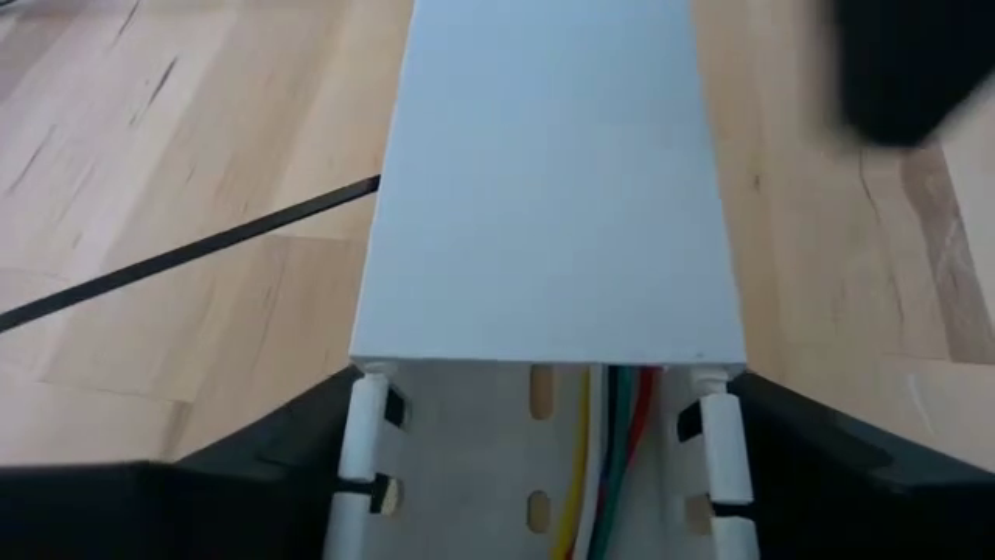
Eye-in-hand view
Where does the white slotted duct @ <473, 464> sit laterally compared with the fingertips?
17 millimetres to the left or so.
